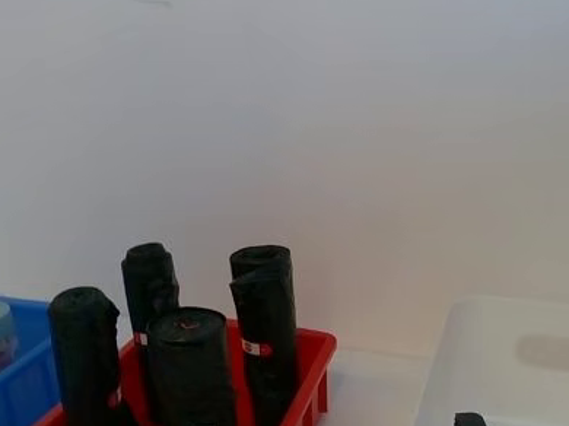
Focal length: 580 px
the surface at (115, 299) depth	27.8 in
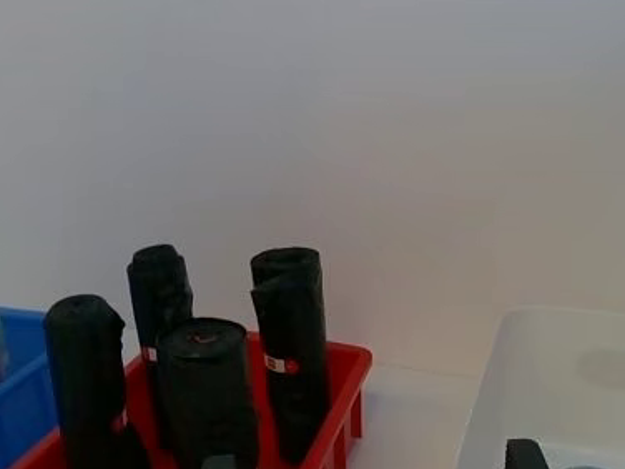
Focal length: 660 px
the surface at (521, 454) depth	5.9 in
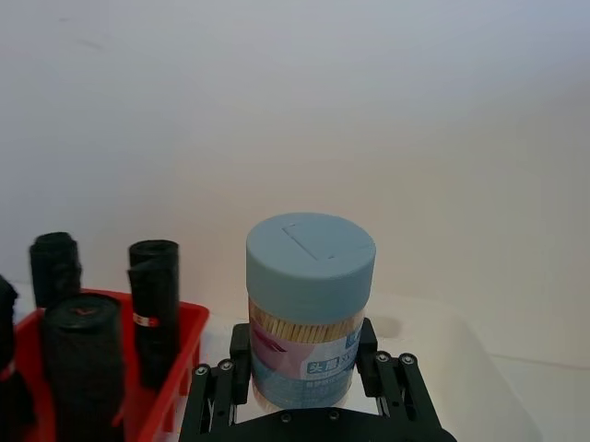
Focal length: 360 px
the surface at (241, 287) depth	20.9 in
